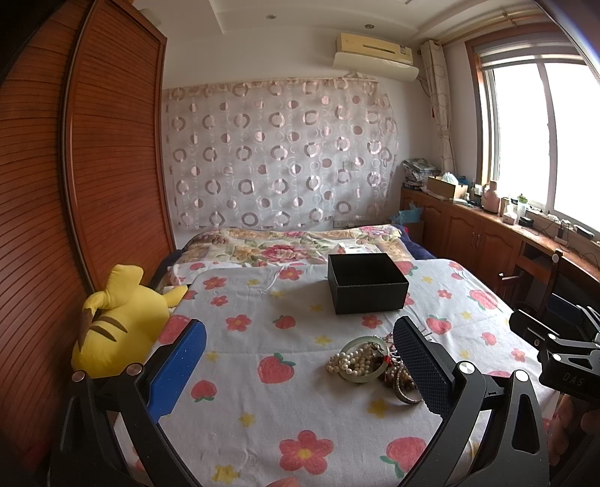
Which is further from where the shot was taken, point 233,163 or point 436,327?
point 233,163

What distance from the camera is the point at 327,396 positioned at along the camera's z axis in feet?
0.773

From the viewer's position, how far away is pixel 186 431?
178mm

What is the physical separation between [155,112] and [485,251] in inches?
86.65

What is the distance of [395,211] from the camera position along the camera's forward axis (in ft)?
7.594

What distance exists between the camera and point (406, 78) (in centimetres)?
165.9

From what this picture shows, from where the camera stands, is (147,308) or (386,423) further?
(147,308)

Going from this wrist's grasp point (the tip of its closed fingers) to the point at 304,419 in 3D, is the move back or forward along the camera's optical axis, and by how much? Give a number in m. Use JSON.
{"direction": "forward", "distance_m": 0.078}

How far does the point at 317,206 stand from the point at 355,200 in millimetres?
394

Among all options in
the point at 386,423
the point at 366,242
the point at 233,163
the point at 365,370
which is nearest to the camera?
the point at 386,423

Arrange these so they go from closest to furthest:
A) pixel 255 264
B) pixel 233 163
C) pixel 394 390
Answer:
1. pixel 394 390
2. pixel 255 264
3. pixel 233 163

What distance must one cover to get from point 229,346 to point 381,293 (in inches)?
10.04

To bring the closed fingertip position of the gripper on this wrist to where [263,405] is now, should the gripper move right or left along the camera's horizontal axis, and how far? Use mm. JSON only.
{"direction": "left", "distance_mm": 42}

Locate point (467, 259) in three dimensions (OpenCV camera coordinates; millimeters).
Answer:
(1233, 33, 1373)

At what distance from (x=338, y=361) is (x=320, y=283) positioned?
217mm

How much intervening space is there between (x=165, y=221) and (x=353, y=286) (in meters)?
1.232

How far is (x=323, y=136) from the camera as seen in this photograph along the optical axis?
1950mm

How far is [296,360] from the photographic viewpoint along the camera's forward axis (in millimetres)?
292

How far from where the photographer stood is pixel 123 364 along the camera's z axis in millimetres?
376

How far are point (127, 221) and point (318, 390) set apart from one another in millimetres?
994

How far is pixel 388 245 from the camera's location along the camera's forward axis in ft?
4.289

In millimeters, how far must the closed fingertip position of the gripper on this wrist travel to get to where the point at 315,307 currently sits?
280

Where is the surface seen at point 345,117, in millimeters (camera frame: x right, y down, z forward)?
(434, -1309, 1880)

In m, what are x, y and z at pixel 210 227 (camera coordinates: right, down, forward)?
(-0.892, -0.270, 2.180)

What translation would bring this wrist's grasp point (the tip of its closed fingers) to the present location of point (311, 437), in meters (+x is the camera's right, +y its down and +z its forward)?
(0.013, 0.157, 0.056)

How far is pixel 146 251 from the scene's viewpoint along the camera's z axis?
95.2 cm

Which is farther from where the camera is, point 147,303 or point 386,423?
point 147,303
